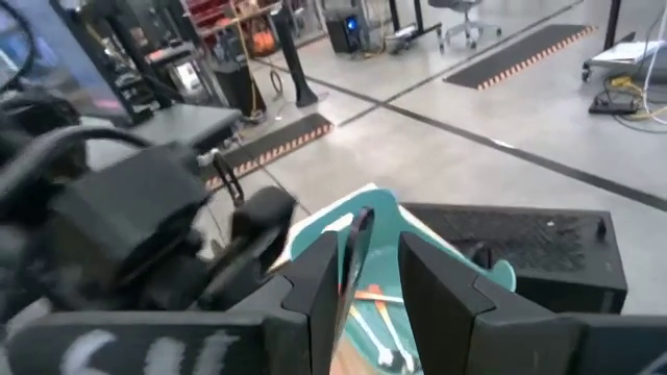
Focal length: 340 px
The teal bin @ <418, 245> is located 2.0 cm from the end effector's fingertips.
